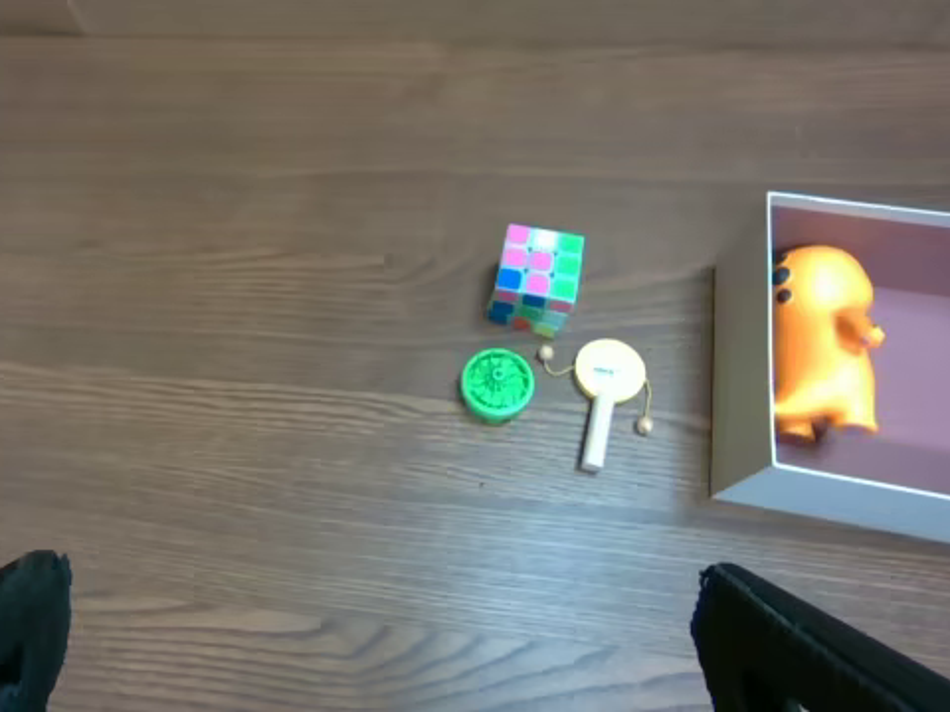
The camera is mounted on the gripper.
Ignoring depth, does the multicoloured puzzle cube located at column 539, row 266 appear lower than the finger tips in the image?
no
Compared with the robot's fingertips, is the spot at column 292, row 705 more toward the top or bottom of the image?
bottom
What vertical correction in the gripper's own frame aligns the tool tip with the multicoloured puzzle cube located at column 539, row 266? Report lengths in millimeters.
down 70 mm
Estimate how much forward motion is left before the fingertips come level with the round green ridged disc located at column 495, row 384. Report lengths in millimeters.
~335 mm
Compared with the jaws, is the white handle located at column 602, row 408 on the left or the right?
right
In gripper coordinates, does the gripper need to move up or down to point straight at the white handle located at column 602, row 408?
down
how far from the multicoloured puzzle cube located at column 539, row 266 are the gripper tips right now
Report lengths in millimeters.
~392 mm
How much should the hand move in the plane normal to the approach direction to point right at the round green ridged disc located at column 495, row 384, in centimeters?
right 7.7 cm, down 14.7 cm
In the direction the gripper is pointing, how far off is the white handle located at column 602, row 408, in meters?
~0.327 m
